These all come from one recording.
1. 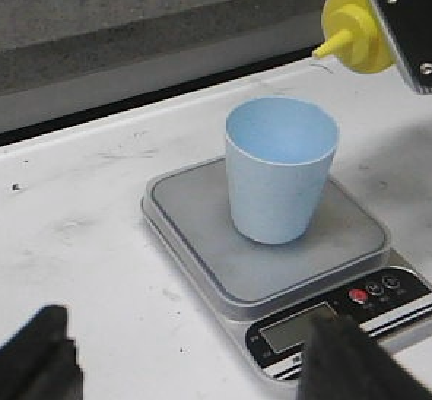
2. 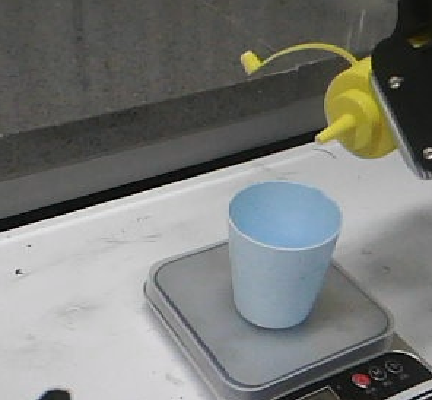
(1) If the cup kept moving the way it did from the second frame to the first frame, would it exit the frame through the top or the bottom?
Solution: the top
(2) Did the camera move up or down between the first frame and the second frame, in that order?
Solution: up
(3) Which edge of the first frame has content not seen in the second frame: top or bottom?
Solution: bottom
